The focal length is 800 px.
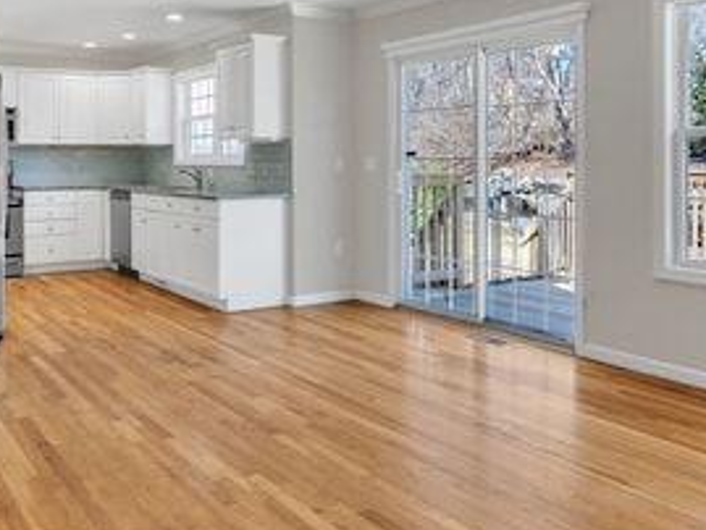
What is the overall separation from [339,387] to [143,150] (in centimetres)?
627

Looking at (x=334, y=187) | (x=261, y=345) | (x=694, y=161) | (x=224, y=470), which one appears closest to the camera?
(x=224, y=470)

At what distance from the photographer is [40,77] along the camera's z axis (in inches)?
335

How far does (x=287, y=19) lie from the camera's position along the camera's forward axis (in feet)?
20.7

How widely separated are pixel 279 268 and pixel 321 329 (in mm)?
1062

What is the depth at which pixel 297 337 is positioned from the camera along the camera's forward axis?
5.42 m

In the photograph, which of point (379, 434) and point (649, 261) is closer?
point (379, 434)

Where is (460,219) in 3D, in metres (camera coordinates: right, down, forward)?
(0.79, -0.36, 5.86)

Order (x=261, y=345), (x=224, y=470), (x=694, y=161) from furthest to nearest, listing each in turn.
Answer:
(x=261, y=345) > (x=694, y=161) > (x=224, y=470)

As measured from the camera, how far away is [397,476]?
3110 millimetres

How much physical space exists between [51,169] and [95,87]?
1.08 meters

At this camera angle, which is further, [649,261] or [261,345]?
[261,345]

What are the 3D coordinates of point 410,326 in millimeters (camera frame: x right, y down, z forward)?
(406, 408, 5703)

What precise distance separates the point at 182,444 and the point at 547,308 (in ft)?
9.11

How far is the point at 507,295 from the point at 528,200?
0.74m

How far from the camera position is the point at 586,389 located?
420cm

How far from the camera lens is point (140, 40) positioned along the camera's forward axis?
26.6ft

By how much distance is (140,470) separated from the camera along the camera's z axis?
10.4 feet

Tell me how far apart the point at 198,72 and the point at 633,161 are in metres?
4.89

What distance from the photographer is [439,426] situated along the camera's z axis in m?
3.65

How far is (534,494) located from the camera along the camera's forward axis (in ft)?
9.66

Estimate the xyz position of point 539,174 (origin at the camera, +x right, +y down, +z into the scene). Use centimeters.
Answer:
(122, -61, 518)

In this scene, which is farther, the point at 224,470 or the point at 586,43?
the point at 586,43
